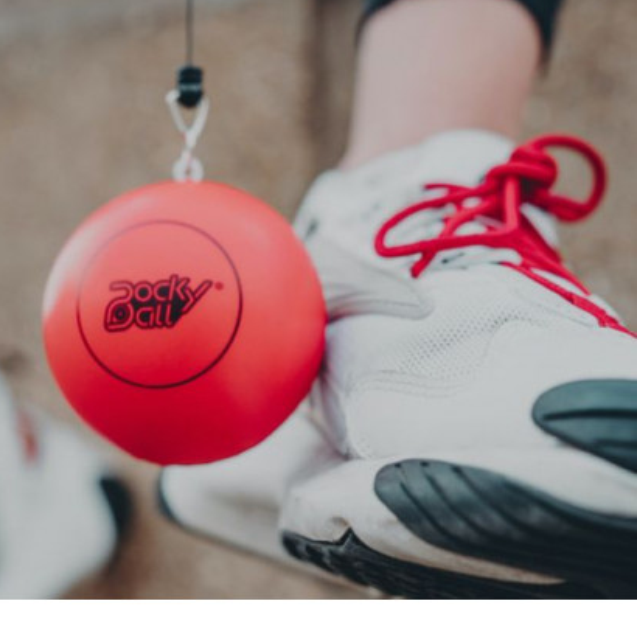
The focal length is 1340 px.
- the red round toy ball near x=184, y=322 width across: 2.6 inches
- the metal clip tip-to-tip length: 0.9 inches
